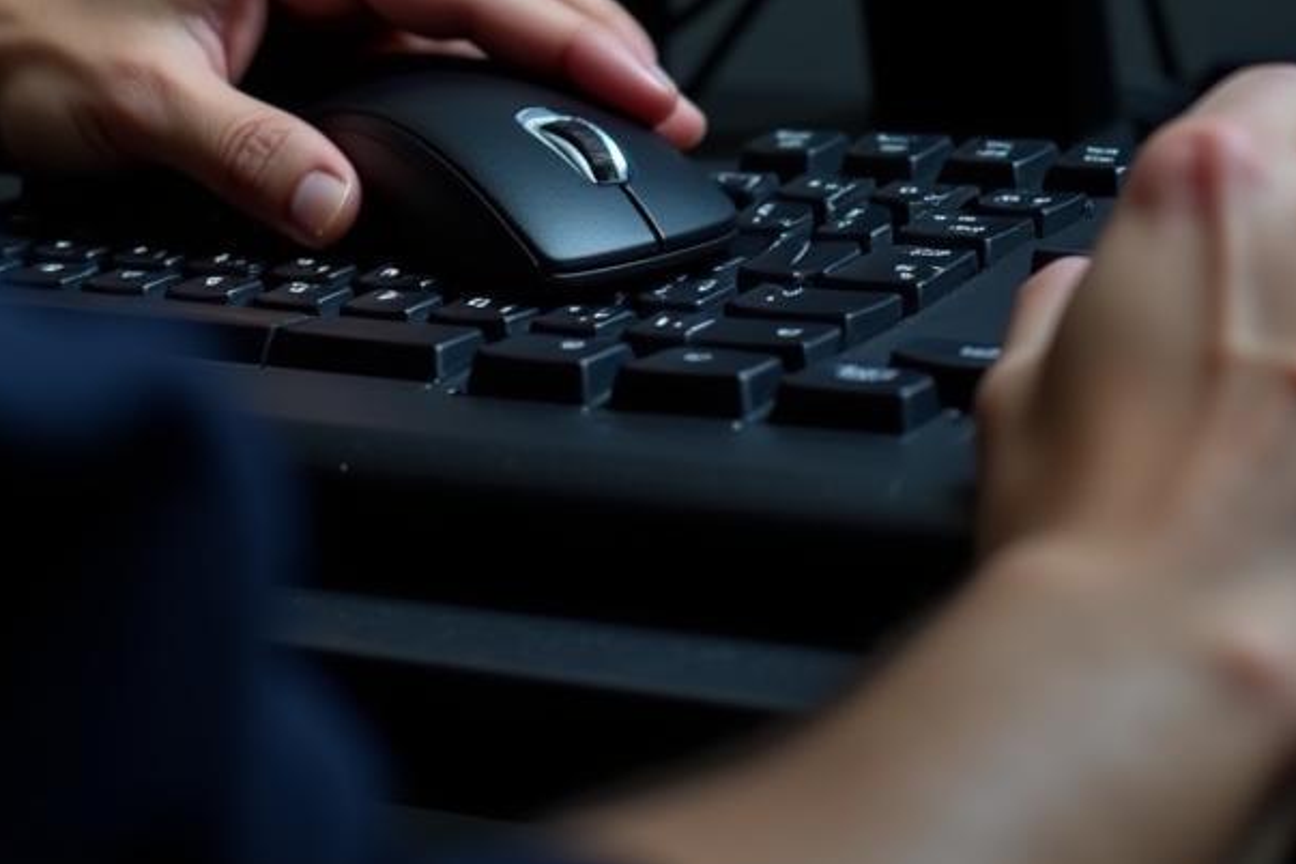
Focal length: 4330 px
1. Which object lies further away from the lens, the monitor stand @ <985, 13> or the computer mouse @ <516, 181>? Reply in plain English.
Between the monitor stand @ <985, 13> and the computer mouse @ <516, 181>, the object deeper in the scene is the monitor stand.
